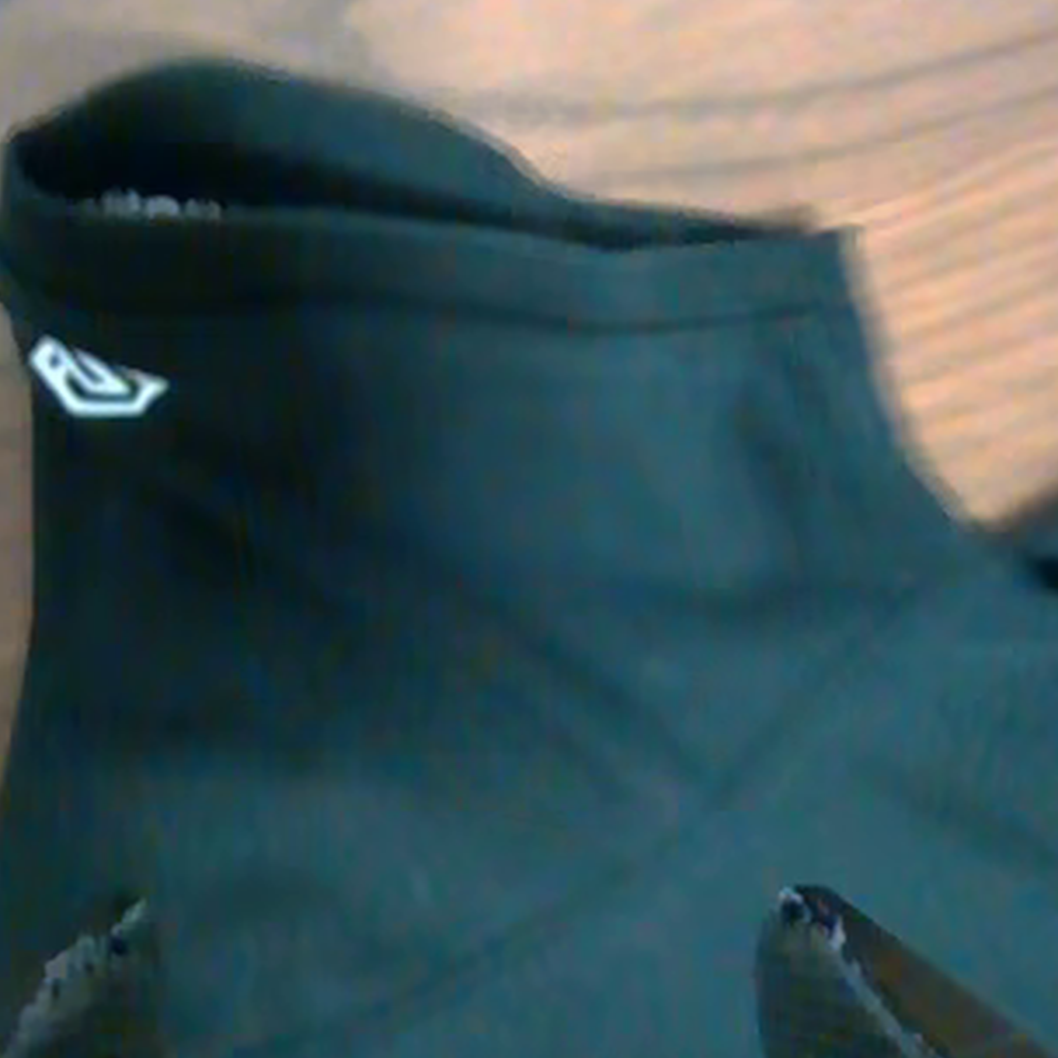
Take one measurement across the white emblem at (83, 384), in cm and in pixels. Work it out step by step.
True span ≈ 2.0 cm
Edge pixels: (29, 364), (146, 408)
Apparent span = √((146 - 29)² + (408 - 364)²) = 125 px
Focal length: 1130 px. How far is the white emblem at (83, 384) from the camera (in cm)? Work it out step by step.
Distance from the camera = focal length · true span / apparent span = 1130 · 2.0 / 125 = 18.1 cm
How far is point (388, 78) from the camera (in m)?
0.202
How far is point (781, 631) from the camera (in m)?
0.194
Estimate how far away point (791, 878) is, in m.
0.188
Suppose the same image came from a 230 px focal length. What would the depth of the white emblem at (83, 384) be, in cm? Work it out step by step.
Distance from the camera = focal length · true span / apparent span = 230 · 2.0 / 125 = 3.7 cm
